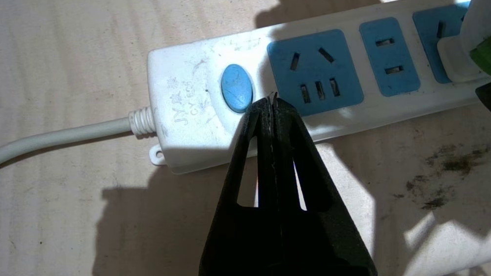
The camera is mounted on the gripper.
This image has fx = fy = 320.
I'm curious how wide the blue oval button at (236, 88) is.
1.4 centimeters
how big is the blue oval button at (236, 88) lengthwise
2.3 centimeters
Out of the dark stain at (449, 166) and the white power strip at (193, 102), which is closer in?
The white power strip
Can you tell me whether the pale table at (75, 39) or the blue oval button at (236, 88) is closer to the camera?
The blue oval button
